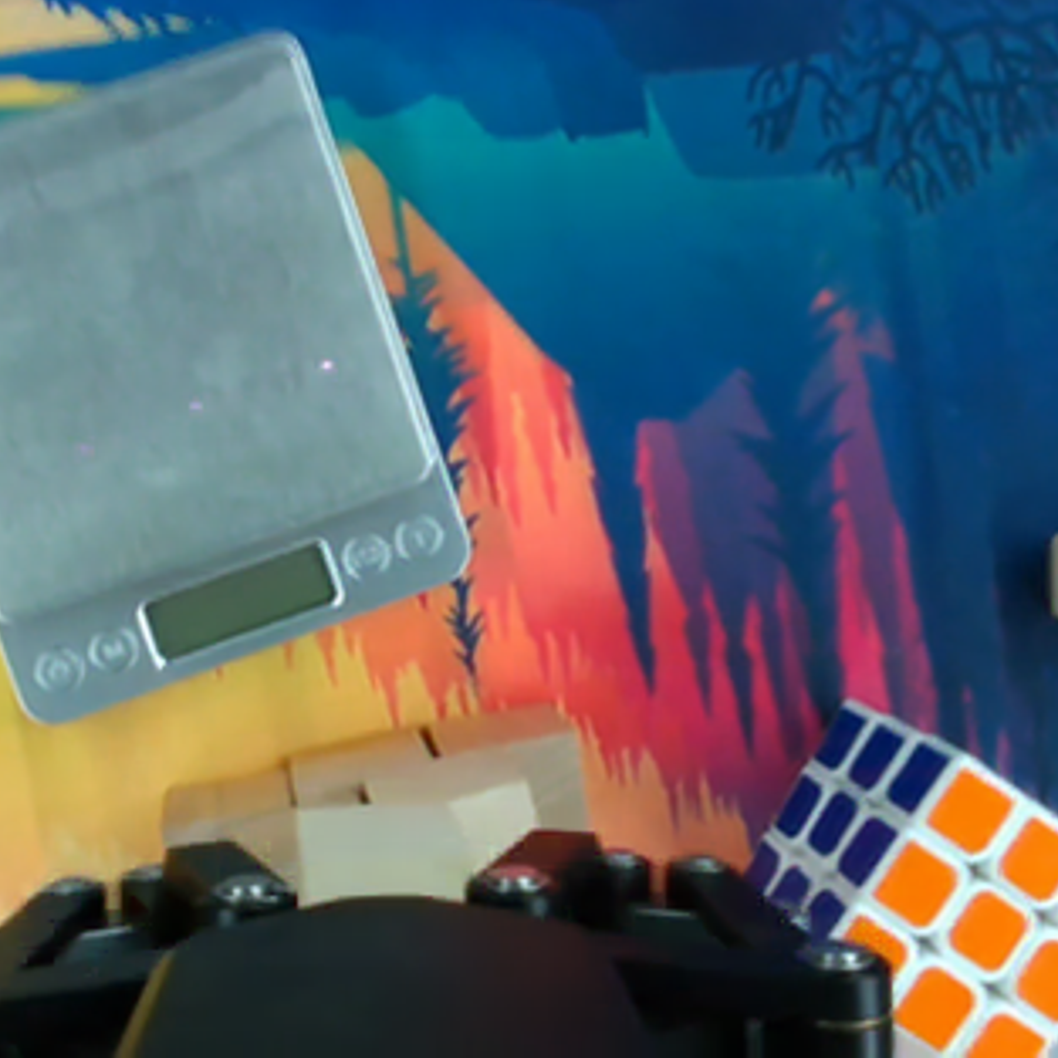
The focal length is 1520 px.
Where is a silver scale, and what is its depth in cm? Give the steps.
Position in the image: (113, 251)
Edge pixels: (60, 110), (249, 653)
Size in pixels = √((249 - 60)² + (653 - 110)²) = 575 px
Physical size ≈ 12.5 cm
Depth = focal length × physical size / size in pixels = 1520 × 12.5 / 575 = 33.0 cm
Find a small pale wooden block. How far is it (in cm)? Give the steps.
Position in the image: (329, 772)
Edge pixels: (293, 786), (431, 751)
Size in pixels = √((431 - 293)² + (786 - 751)²) = 142 px
Physical size ≈ 3.1 cm
Depth = focal length × physical size / size in pixels = 1520 × 3.1 / 142 = 33.2 cm
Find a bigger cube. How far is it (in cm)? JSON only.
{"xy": [914, 856], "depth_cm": 31.5}
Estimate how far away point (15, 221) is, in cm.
32.7
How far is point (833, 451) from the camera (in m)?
0.363
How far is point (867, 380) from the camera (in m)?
0.362
